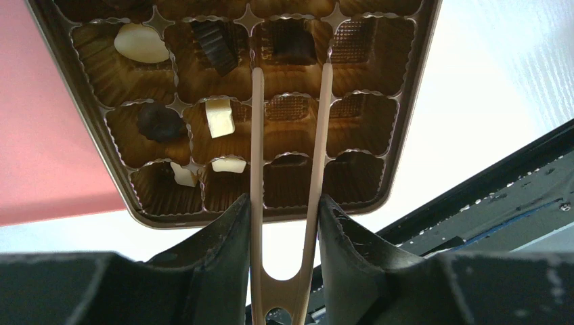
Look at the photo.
Is the pink tray at (56, 185) on the left or right of the gripper as seen in the photo? Tell me briefly. -> left
tcp to the pink tray at (56, 185) along the approach axis, how far
Tell me briefly. -> About 6.1 cm along the axis.
